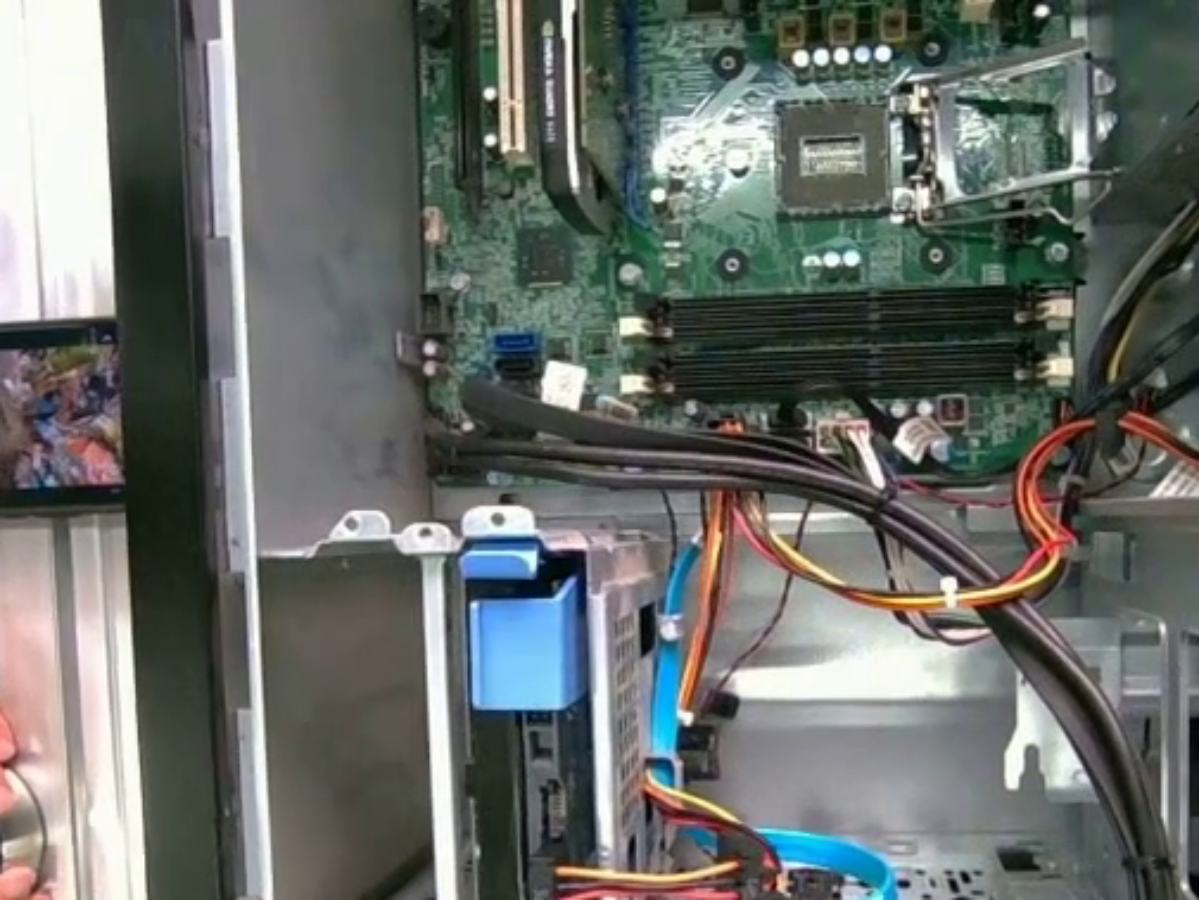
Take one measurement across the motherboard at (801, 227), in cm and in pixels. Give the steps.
True size ≈ 24.1 cm
Edge pixels: (423, 227), (1071, 227)
Size in pixels = 1071 - 423 = 648 px
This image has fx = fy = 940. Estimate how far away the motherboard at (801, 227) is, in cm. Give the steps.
Distance from the camera = focal length × true size / size in pixels = 940 × 24.1 / 648 = 35.0 cm
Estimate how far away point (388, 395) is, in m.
0.338
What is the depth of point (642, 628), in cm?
28.7
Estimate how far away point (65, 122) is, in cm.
39.2
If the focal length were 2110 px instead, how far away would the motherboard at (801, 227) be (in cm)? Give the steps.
Distance from the camera = focal length × true size / size in pixels = 2110 × 24.1 / 648 = 78.5 cm
